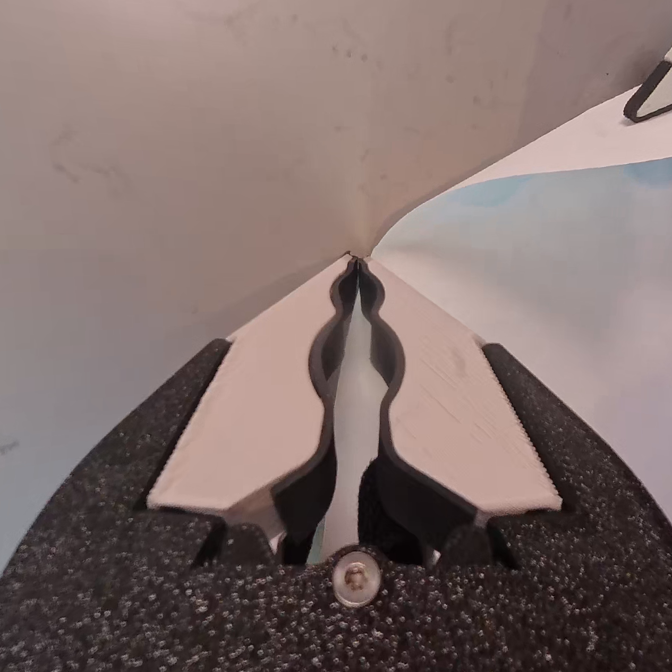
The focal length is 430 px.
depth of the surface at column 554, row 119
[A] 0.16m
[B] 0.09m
A
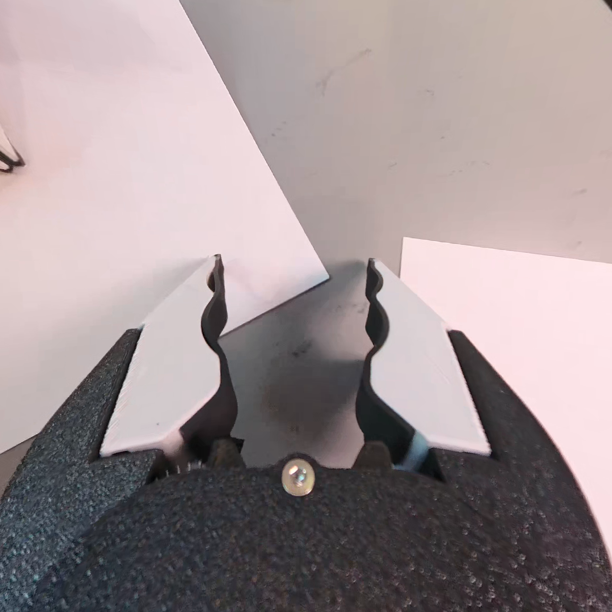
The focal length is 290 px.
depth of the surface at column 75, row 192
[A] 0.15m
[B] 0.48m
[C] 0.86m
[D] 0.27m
A
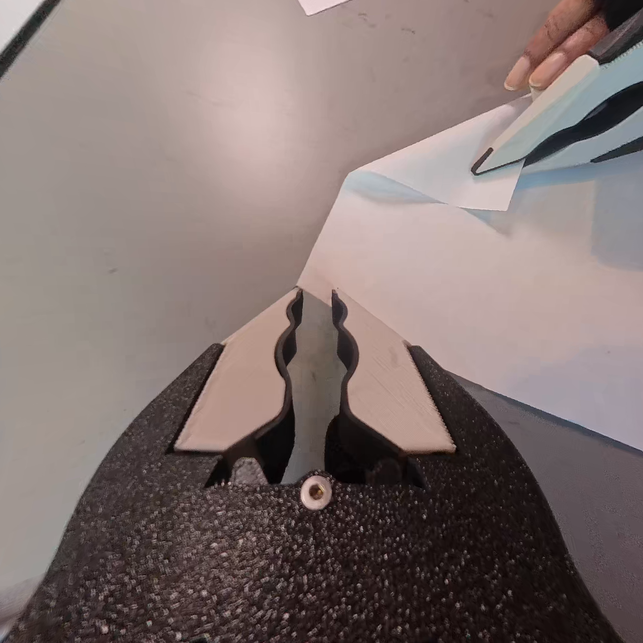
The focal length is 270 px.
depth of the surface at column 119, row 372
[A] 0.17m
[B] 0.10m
A
